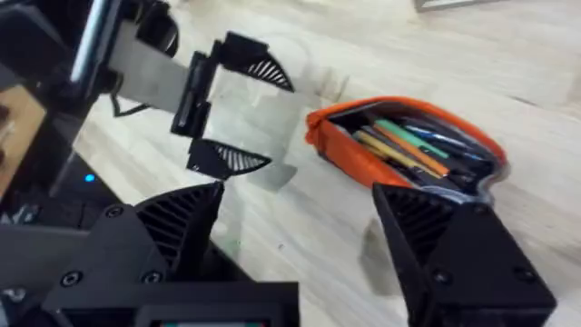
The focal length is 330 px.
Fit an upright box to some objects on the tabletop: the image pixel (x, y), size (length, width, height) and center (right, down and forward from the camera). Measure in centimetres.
1. orange pencil case: [475, 161]; [21.6, 8.9, 9.5]; [12.2, -1.6, 38.3] cm

